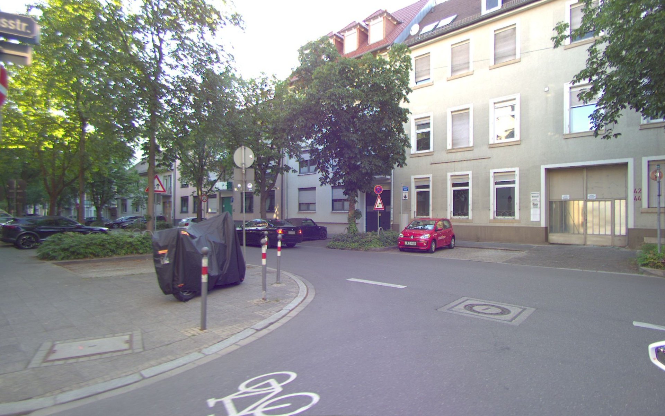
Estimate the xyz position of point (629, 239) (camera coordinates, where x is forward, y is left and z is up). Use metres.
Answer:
(14.83, -12.80, -1.22)

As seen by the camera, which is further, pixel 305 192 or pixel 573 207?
pixel 305 192

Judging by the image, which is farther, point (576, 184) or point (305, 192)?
point (305, 192)

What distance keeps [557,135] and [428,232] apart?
827 centimetres

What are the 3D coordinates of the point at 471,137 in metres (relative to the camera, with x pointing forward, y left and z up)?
(19.30, -7.73, 3.95)

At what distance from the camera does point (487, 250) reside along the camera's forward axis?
14.8m

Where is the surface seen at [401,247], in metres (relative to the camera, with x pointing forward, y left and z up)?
(15.68, -3.04, -1.60)

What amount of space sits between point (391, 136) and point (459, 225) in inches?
274

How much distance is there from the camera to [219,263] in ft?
22.2

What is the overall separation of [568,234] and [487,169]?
4907mm

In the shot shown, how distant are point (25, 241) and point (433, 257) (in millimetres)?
18362

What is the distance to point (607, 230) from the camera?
15.8 metres

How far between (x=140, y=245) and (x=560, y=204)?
62.5ft

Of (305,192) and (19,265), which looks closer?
(19,265)

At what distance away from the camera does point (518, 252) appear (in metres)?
13.7

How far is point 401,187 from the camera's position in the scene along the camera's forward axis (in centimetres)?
1927

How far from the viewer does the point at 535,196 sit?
56.5 feet

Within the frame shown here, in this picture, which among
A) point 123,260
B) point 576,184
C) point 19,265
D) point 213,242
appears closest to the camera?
point 213,242

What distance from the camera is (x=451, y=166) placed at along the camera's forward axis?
20.0 metres

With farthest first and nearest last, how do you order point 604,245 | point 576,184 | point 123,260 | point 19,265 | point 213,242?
point 576,184 → point 604,245 → point 123,260 → point 19,265 → point 213,242

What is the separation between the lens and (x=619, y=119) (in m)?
15.1

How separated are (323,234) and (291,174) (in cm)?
837

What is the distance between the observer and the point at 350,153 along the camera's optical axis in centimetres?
1583
